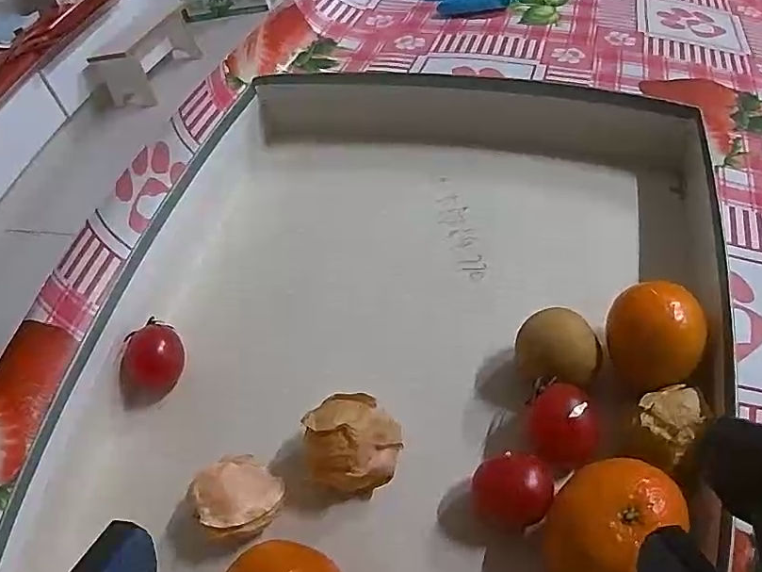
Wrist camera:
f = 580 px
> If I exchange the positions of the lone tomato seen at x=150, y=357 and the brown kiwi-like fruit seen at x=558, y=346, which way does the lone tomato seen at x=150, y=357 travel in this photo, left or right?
right
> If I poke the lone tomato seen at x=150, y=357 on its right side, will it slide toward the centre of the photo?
no
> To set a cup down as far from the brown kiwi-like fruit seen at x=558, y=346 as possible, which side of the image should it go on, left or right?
left
